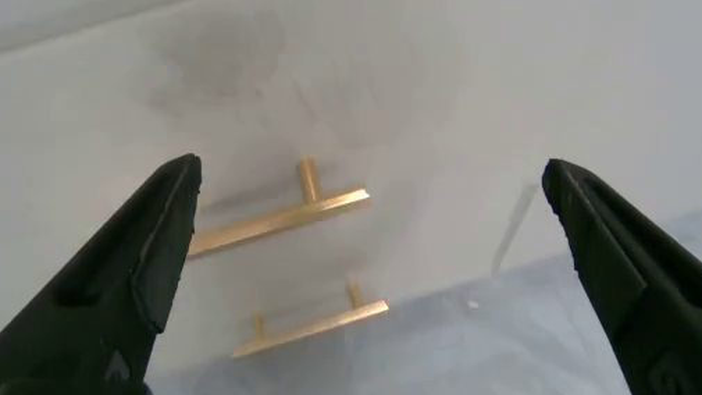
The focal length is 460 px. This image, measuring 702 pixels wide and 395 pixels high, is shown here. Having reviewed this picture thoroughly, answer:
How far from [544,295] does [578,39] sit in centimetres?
47.3

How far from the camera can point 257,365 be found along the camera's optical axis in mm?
627

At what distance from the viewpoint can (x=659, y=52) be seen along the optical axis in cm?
24.5

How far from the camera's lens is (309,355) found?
2.043 feet

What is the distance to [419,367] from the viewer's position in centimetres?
59.9

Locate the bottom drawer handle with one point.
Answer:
[313,328]

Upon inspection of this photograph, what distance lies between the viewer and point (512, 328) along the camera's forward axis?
60.4cm

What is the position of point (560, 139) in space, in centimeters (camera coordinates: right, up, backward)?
(13.5, 3.7, -29.1)

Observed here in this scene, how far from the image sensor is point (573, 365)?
57.8cm

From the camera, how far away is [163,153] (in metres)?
0.20

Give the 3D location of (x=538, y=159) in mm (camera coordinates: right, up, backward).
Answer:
(126, 26, -305)

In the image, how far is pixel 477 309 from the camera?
61.8 cm
